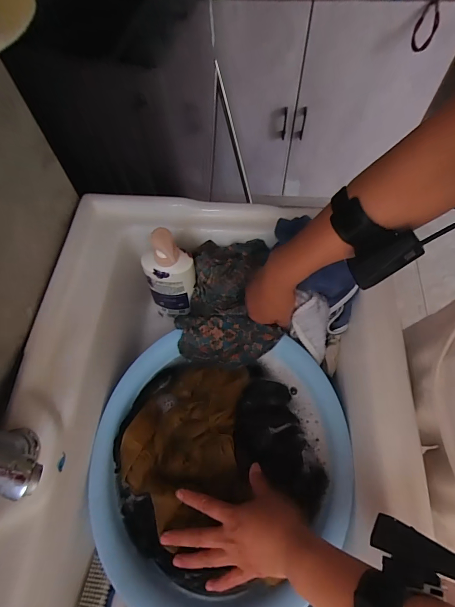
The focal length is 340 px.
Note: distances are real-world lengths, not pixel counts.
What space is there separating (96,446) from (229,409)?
19.7 centimetres

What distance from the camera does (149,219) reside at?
57.3cm

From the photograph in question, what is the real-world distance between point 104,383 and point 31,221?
0.301 metres

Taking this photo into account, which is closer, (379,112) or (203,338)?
(203,338)

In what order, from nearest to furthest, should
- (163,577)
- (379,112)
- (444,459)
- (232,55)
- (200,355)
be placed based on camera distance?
(444,459) < (163,577) < (200,355) < (232,55) < (379,112)

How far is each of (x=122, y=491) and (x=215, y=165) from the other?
1.188m

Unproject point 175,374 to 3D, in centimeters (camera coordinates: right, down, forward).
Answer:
(-8.3, 11.3, 55.2)

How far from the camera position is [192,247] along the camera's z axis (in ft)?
1.932

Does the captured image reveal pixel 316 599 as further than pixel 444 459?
No

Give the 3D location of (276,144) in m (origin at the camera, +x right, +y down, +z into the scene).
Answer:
(0.187, -0.605, 1.307)

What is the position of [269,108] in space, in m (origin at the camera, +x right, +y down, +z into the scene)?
(0.142, -0.659, 1.160)

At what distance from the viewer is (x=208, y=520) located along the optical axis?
426 millimetres

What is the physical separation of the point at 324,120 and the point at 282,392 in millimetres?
1094

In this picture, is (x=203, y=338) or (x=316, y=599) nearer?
(x=316, y=599)

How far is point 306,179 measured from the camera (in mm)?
1519

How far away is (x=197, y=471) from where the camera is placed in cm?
47.3

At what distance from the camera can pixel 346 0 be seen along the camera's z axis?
910 millimetres

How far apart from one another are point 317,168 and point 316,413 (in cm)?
124.1

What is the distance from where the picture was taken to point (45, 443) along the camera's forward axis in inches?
16.08

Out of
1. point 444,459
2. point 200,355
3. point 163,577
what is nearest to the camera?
point 444,459

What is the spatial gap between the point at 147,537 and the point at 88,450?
0.171 metres

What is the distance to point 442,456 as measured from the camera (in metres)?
0.389

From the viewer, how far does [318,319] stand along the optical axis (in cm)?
51.3
